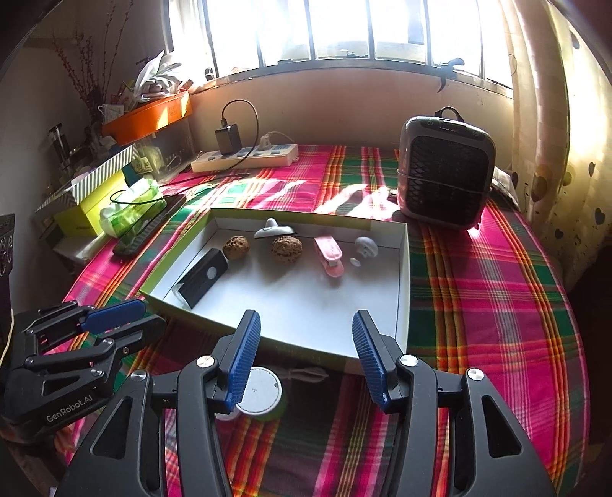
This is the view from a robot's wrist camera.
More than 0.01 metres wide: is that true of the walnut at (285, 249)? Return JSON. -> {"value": true}
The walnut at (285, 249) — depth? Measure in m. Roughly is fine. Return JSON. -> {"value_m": 0.23}
